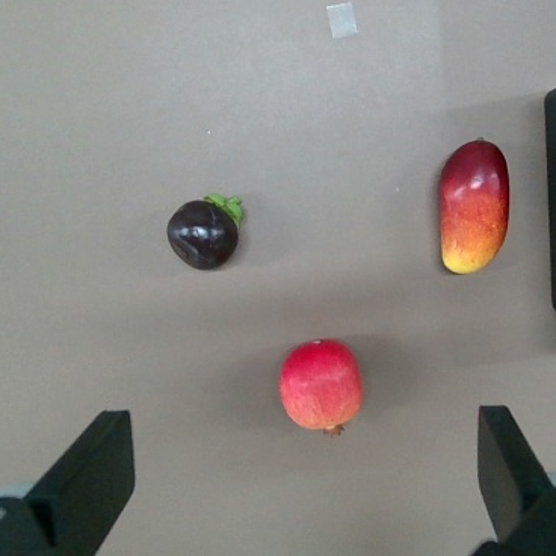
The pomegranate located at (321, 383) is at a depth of 50 cm.
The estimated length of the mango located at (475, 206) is 12 cm.
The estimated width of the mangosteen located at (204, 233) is 6 cm.
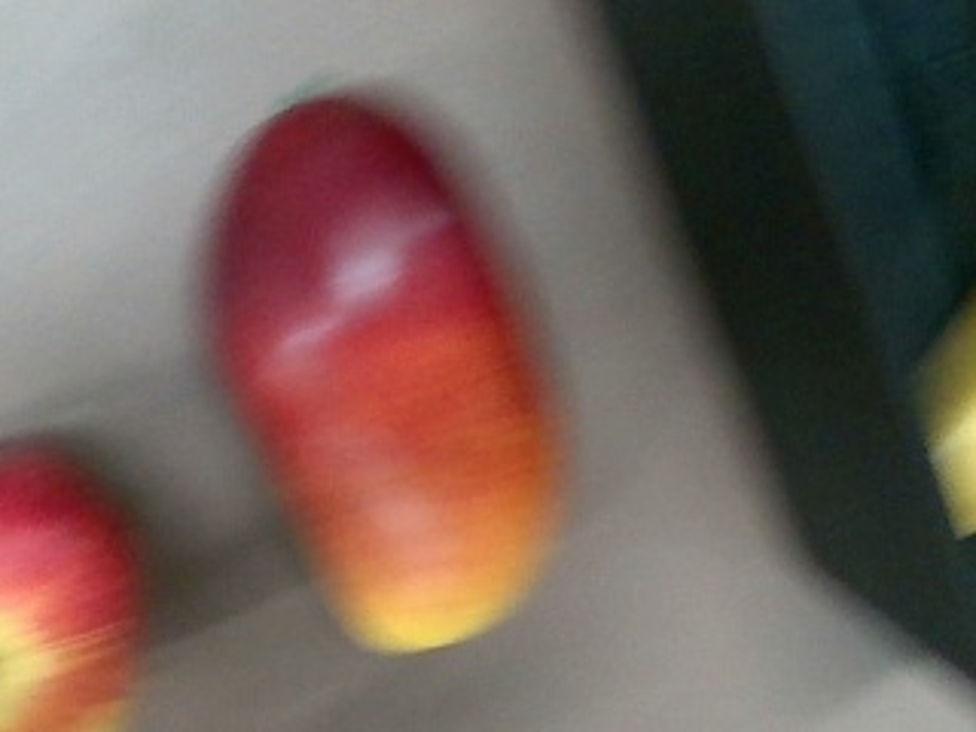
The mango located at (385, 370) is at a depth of 23 cm.
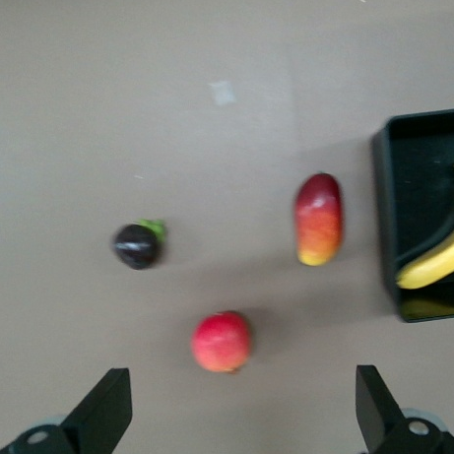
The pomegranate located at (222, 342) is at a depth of 49 cm.
